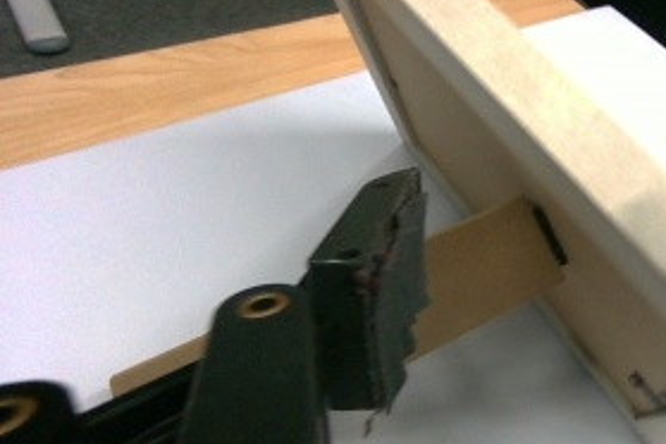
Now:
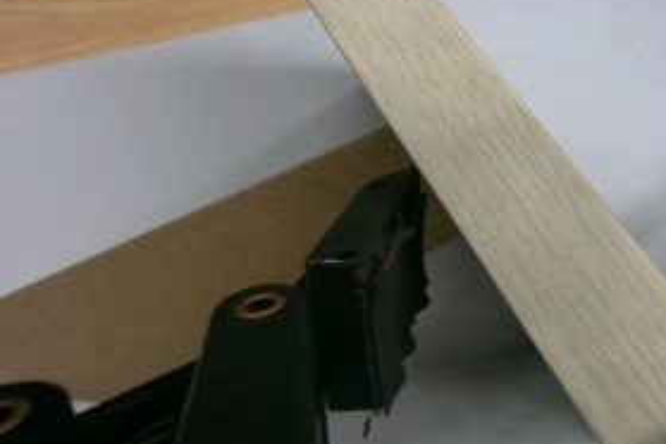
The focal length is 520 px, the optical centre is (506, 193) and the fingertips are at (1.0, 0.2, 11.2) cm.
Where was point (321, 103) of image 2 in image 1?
[362, 168]
